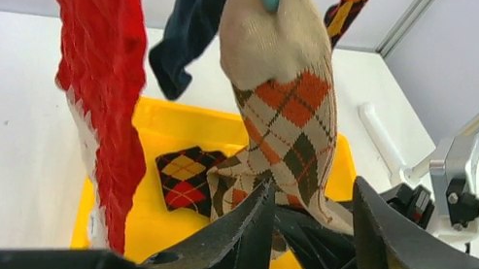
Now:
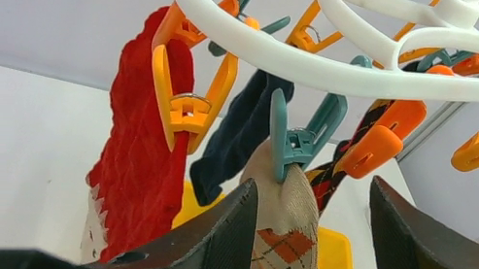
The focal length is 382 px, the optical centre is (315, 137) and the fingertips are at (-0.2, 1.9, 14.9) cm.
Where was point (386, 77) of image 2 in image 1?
out of view
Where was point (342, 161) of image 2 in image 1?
out of view
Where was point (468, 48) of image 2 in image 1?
out of view
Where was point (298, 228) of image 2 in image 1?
[309, 67]
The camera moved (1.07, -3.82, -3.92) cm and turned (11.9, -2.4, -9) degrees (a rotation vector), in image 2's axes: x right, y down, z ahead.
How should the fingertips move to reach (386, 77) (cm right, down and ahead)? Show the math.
In image 1: out of view, so can't triangulate
Depth: about 14.8 cm
Right of the camera = (x - centre x) * depth / focal length = (386 - 315) * 14.8 / 382 = 2.8 cm
Down from the camera = (y - centre y) * depth / focal length = (77 - 137) * 14.8 / 382 = -2.3 cm
From the fingertips = (right, down, depth) - fingertips = (2.8, -2.3, 14.8) - (-0.2, 1.9, 14.9) = (3.0, -4.2, -0.1) cm
Would closing now pinch that exact spot? no
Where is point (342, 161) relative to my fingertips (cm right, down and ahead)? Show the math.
In image 1: out of view, so can't triangulate
Depth: about 20.0 cm
Right of the camera = (x - centre x) * depth / focal length = (342 - 315) * 20.0 / 382 = 1.4 cm
Down from the camera = (y - centre y) * depth / focal length = (161 - 137) * 20.0 / 382 = 1.3 cm
From the fingertips = (right, down, depth) - fingertips = (1.4, 1.3, 20.0) - (-0.2, 1.9, 14.9) = (1.6, -0.6, 5.1) cm
Would closing now pinch that exact spot? no
